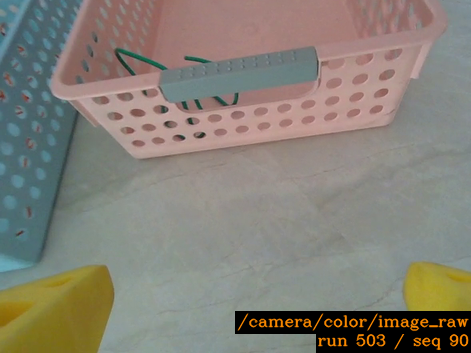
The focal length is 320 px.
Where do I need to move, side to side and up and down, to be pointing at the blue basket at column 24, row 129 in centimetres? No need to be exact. Left 15 centimeters, then up 0 centimeters.
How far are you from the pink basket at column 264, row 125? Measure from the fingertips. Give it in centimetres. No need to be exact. 13 centimeters.
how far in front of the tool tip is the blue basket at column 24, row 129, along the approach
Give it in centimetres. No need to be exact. 13 centimeters.
